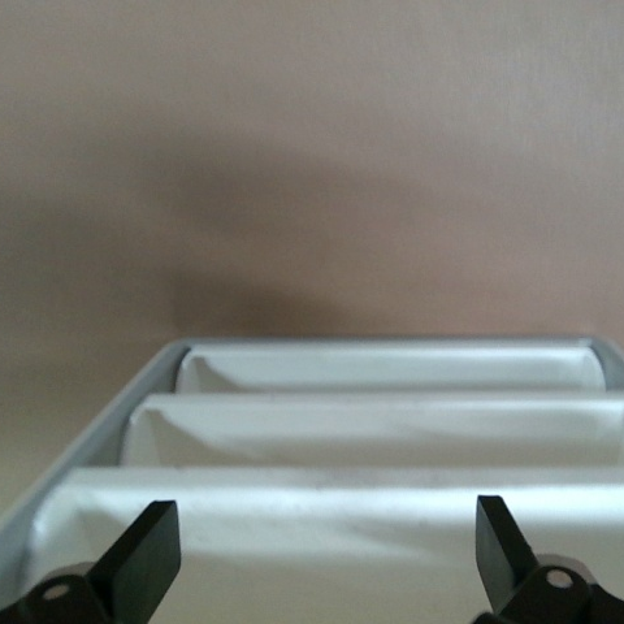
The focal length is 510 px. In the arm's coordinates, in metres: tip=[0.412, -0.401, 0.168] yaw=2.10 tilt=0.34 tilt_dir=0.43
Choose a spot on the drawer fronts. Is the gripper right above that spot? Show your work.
Drawer fronts: pixel (389, 436)
Going straight down, the gripper lands at: (353, 303)
Error right in the picture ≈ 0.021 m
Error up in the picture ≈ -0.034 m
Picture right, in the arm's axes = (cos(yaw), sin(yaw)) = (cos(2.10), sin(2.10)) = (-0.505, 0.863)
Picture up, in the arm's axes = (-sin(yaw), cos(yaw)) = (-0.863, -0.505)
Move = error right × picture right + error up × picture up = 0.021 × (-0.505, 0.863) + (-0.034) × (-0.863, -0.505) = (0.019, 0.035) m
New position = tip + move = (0.412, -0.401) + (0.019, 0.035) = (0.431, -0.366) m
Distance to move = √(0.019² + 0.035²) = 0.040 m
Lined up (within 0.02 m)? 0.040 ≥ 0.02, so no
